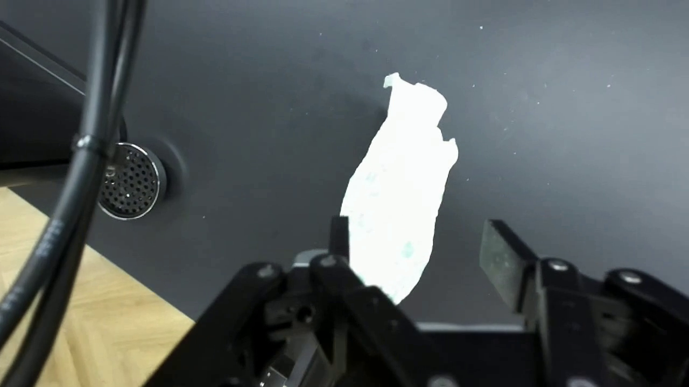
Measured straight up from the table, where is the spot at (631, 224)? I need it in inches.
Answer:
0.0in
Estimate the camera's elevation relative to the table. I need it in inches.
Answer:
17.9in
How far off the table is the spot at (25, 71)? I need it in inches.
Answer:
1.1in
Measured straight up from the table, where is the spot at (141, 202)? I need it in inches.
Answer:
1.1in
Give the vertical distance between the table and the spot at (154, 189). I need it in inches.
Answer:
1.2in
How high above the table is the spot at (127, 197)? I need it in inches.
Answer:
1.0in
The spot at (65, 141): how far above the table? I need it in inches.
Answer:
2.4in
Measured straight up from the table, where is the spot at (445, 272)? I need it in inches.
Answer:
0.0in
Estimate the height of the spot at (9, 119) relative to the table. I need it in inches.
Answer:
4.4in
